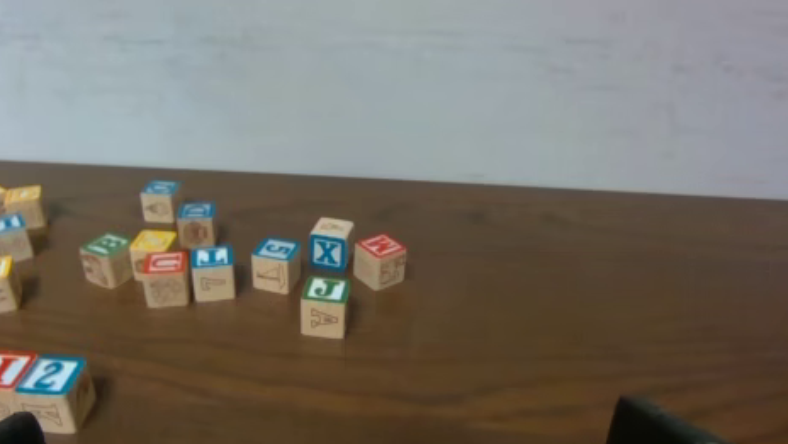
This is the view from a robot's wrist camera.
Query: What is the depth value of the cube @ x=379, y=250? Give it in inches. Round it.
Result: 17 in, roughly.
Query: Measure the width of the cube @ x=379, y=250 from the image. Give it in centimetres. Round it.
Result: Approximately 4 cm.
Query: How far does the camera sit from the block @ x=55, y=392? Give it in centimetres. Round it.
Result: Depth: 29 cm.
